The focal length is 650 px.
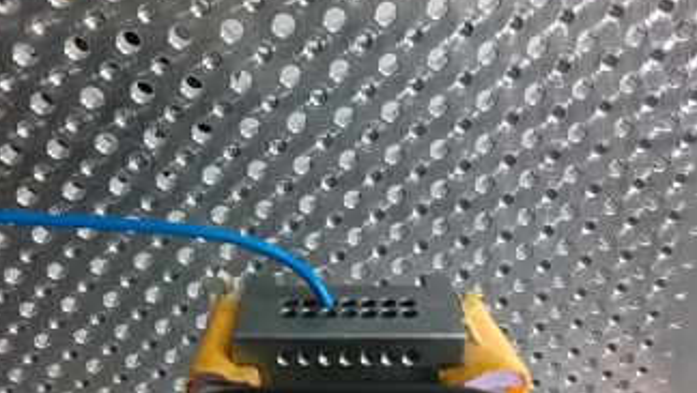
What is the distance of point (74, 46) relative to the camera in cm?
25.2

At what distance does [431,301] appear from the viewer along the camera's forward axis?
130 mm

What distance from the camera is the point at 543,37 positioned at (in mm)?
266

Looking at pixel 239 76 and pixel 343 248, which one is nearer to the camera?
pixel 239 76

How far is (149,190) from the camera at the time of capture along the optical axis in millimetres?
284

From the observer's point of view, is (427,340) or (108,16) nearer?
(427,340)

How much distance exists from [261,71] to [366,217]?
8.3cm

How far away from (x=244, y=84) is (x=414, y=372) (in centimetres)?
17.2

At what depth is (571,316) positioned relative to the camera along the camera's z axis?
0.338m

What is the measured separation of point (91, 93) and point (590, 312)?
262 millimetres

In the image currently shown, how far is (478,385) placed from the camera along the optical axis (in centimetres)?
12.1

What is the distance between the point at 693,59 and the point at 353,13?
0.143 m

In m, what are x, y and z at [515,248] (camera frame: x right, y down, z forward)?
(0.081, 0.025, 0.314)

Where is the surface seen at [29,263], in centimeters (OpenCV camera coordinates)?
(-14.8, 3.1, 29.8)

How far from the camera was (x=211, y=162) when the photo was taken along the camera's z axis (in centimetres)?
28.0

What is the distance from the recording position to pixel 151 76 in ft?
0.855

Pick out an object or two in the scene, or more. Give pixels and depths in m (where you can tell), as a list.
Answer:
- grey connector (349, 323): 0.124 m
- perforated table (525, 112): 0.281 m
- blue cable (93, 222)

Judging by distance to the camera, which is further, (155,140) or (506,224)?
(506,224)
